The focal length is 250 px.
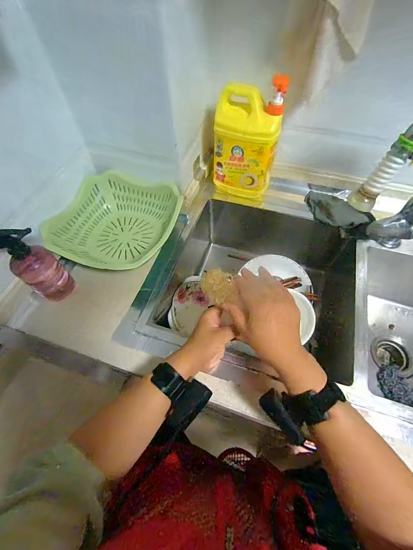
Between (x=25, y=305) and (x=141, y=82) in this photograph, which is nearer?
(x=25, y=305)

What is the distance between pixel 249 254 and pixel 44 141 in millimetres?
585

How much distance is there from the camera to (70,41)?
0.45m

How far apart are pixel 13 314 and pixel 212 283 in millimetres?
405

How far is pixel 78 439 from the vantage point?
1.125 ft

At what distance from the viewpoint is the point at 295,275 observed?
2.133 feet

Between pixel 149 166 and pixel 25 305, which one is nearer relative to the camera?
pixel 25 305

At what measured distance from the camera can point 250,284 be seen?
0.40m

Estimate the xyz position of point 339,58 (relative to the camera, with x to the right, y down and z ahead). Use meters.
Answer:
(0.237, -0.386, 0.444)

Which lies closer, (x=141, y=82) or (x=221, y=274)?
(x=221, y=274)

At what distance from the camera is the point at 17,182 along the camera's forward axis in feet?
1.54

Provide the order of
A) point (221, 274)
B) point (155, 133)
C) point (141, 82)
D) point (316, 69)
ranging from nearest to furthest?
point (221, 274) → point (316, 69) → point (141, 82) → point (155, 133)

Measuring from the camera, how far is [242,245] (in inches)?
31.60

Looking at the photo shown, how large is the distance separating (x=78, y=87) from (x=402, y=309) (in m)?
0.96

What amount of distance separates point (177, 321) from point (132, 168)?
410 millimetres

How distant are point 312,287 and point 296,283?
37 millimetres

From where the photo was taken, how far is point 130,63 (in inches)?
21.04

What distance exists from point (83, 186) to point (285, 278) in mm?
547

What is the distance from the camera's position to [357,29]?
0.42 meters

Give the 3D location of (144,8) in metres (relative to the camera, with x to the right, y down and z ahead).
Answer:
(-0.118, -0.510, 0.478)

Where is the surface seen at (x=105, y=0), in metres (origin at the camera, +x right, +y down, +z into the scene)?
(-0.181, -0.491, 0.447)

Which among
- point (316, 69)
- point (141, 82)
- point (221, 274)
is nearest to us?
point (221, 274)

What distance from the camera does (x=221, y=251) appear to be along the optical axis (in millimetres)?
837
